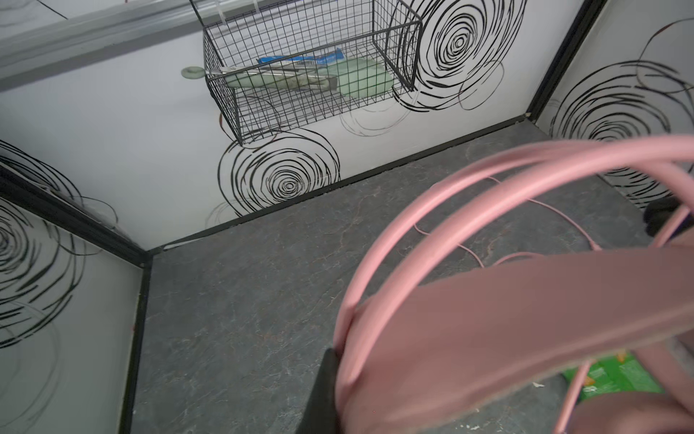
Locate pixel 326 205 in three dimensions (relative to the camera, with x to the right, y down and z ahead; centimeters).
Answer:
(-4.8, -3.6, 64.0)

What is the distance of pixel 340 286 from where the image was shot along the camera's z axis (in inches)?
20.58

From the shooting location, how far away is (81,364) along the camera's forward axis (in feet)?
1.50

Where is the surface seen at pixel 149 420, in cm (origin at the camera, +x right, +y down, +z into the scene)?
(-35.5, 33.9, 43.8)

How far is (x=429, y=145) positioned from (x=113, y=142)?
29.37 inches

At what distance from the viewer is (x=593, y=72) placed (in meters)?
0.58

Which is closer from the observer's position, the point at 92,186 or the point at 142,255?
the point at 92,186

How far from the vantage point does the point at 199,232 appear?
0.68 meters

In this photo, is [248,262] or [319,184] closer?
[248,262]

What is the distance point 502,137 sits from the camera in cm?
68.7

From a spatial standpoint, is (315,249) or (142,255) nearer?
(315,249)

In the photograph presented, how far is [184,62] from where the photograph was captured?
0.40 meters

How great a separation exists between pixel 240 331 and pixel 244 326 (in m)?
0.01

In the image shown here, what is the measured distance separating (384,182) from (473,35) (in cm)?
35.3

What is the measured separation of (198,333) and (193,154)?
1.177 ft

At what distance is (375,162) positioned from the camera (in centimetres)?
70.9

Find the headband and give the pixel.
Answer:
[489,311]

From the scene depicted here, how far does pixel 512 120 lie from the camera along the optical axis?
73.3 centimetres
